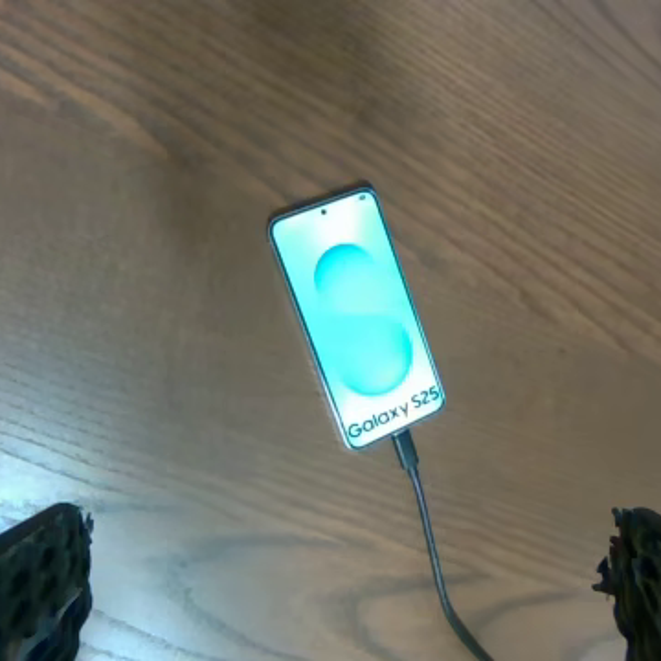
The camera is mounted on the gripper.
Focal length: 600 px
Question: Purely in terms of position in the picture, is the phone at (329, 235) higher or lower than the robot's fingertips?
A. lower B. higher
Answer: B

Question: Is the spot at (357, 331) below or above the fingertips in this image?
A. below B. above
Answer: B

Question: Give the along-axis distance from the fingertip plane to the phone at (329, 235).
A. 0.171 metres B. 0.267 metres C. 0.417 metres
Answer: B

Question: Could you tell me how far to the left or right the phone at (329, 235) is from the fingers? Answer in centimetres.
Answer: Left: 1.1 centimetres.

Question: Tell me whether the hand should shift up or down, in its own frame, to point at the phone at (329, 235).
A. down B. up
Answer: A

